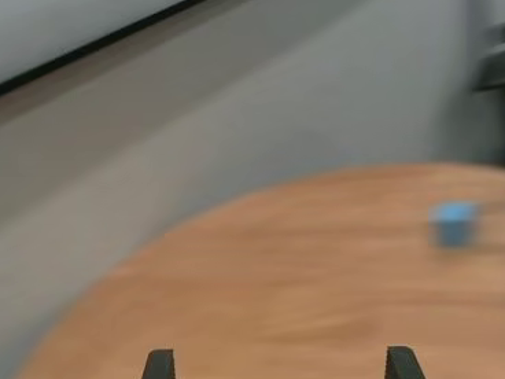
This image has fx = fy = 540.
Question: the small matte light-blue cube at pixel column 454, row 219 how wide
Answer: Roughly 1.4 inches.

